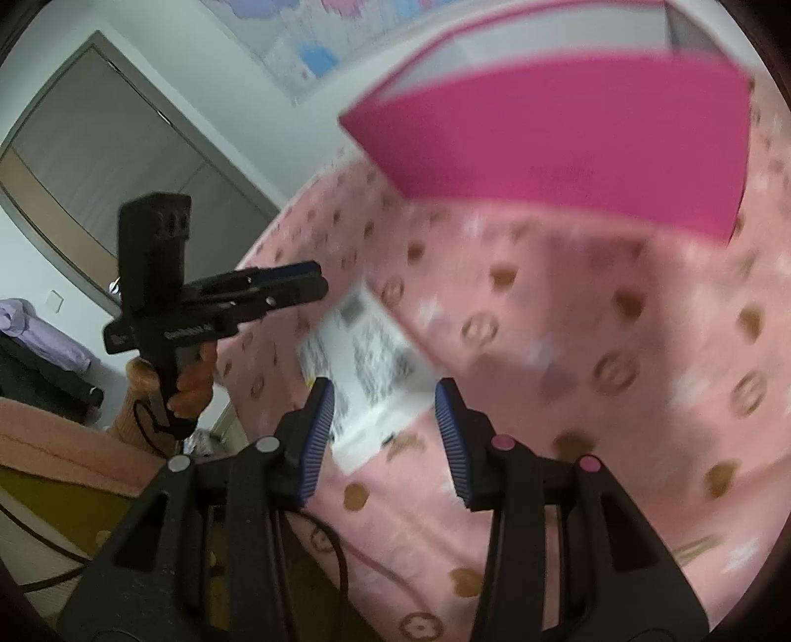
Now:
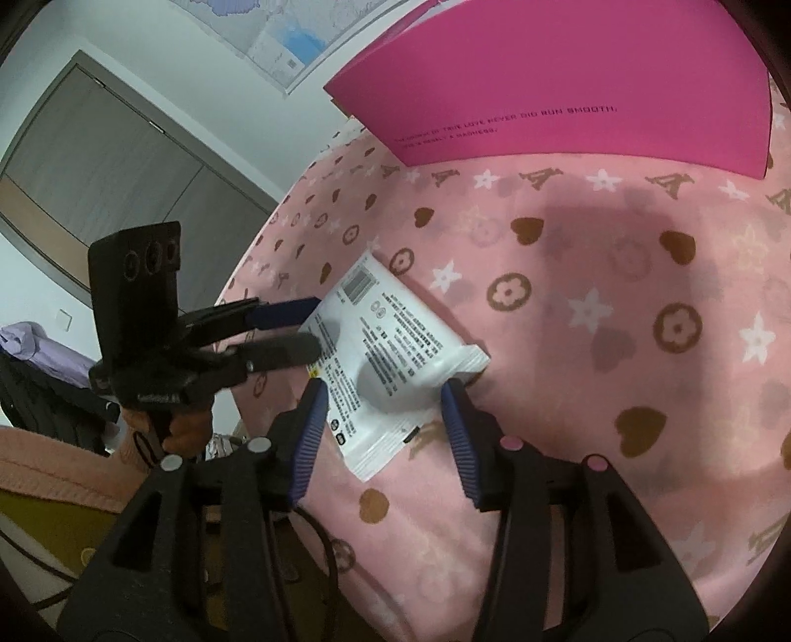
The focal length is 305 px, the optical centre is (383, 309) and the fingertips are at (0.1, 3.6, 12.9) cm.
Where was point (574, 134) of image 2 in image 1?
[556, 192]
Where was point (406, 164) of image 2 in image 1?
[404, 197]
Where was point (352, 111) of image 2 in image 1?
[362, 144]
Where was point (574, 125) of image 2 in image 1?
[560, 182]
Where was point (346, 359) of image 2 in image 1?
[338, 372]
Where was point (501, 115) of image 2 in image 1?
[495, 167]
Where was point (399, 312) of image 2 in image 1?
[385, 337]
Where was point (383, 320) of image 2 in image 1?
[371, 343]
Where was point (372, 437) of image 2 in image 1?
[356, 439]
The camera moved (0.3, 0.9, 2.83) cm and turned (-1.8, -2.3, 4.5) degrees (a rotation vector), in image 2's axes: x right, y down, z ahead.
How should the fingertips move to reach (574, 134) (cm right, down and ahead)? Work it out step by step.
Match in image 1: (556, 192)
Lens distortion: too large to triangulate
Depth by eye ≈ 11.6 cm
Right of the camera ≈ 10.0 cm
Down from the camera ≈ -9.2 cm
Offset = (right, down, depth) − fingertips = (10.0, -9.2, 11.6) − (0.1, 3.6, 12.9) = (9.9, -12.8, -1.3) cm
Between the fingers? no
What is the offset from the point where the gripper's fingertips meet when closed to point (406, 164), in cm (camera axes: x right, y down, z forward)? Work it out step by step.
Match in image 1: (404, 197)
Lens distortion: too large to triangulate
Depth by eye ≈ 24.0 cm
Right of the camera ≈ 2.0 cm
Down from the camera ≈ -12.5 cm
Offset = (right, down, depth) − fingertips = (2.0, -12.5, 24.0) − (0.1, 3.6, 12.9) = (1.9, -16.1, 11.1) cm
Between the fingers? no
